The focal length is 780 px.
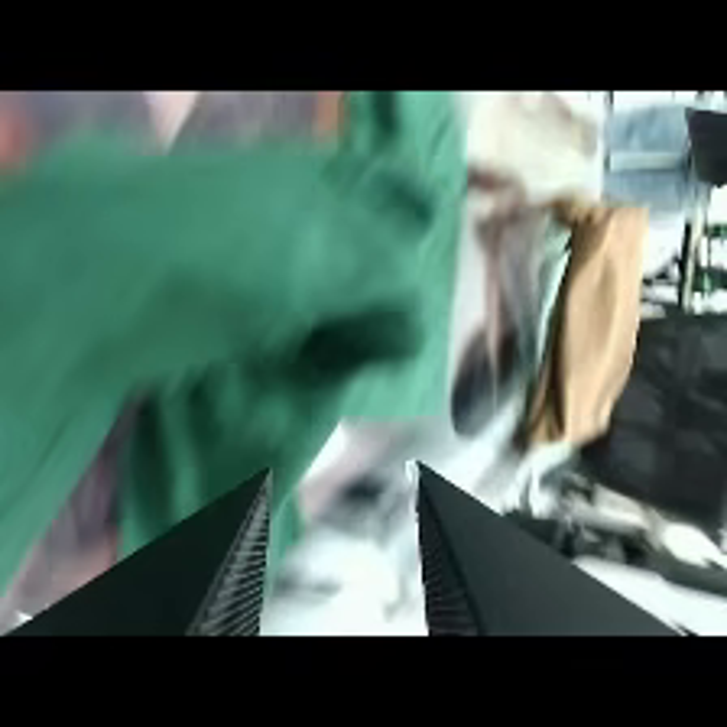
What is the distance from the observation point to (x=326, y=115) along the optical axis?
1.505ft

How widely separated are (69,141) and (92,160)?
0.040ft

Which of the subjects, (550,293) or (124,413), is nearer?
(124,413)

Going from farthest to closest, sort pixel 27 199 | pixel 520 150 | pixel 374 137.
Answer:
pixel 520 150
pixel 374 137
pixel 27 199

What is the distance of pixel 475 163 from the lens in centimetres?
68.3

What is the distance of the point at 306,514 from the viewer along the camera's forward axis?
1.730ft

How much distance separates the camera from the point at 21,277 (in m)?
0.291

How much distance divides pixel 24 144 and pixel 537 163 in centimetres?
65.3

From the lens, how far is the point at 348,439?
563 millimetres

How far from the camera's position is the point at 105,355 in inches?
13.06

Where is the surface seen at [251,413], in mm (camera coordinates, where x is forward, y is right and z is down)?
(427, -47, 21)

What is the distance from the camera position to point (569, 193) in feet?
3.027

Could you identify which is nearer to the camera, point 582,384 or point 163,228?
point 163,228

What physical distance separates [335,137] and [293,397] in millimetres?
158

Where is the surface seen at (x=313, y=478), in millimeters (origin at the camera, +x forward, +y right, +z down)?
(525, -17, 70)

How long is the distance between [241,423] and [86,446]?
0.348 feet

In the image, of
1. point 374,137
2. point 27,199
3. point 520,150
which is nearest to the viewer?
point 27,199

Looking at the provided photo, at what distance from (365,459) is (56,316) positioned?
32.6 centimetres

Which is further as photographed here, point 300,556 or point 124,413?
point 300,556

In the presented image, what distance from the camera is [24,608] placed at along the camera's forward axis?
1.039 feet

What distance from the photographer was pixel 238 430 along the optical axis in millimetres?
420

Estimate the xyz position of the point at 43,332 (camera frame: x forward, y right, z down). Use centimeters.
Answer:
(30.3, -11.4, -1.7)

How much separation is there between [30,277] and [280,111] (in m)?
0.185
